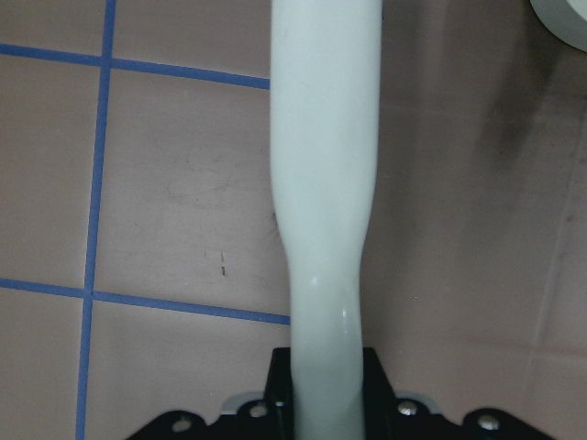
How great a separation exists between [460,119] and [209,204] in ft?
0.88

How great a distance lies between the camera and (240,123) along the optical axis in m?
0.43

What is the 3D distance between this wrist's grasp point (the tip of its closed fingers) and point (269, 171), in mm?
296

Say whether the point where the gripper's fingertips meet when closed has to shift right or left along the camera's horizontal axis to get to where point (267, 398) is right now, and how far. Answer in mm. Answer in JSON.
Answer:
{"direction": "left", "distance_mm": 21}

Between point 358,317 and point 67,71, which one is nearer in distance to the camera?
point 358,317

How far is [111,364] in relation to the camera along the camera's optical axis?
1.516 ft

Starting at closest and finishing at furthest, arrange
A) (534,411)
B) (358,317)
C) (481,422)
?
(481,422)
(358,317)
(534,411)

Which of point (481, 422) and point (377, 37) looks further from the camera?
point (377, 37)

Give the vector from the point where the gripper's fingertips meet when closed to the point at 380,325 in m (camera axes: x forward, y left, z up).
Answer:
(0.294, -0.078, -0.054)

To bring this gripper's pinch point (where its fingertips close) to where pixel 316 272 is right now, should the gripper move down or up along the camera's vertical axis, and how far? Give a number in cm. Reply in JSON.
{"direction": "up", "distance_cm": 4.0}

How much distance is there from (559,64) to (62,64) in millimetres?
490

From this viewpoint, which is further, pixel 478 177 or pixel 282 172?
pixel 478 177

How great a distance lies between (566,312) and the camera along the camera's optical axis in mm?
451

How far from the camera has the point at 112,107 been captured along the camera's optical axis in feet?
1.40

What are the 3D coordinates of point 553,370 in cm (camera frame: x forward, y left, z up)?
(45.9, -27.9, -16.2)

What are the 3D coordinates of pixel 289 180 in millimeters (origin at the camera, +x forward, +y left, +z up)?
(148, 2, 15)

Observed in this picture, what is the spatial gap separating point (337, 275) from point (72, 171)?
384 millimetres

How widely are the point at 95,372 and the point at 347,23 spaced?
18.09 inches

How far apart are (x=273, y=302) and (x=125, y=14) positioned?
0.32m

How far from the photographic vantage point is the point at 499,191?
1.423 ft

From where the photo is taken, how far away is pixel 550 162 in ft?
1.41

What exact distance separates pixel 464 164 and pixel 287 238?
0.34 metres

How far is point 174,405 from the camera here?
1.536 ft

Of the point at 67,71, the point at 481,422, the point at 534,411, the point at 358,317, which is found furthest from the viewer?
the point at 534,411

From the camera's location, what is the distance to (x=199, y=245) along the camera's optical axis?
0.44 metres

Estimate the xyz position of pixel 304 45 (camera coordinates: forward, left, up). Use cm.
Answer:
(14.5, -0.3, 6.0)

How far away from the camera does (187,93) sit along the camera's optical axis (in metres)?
0.42
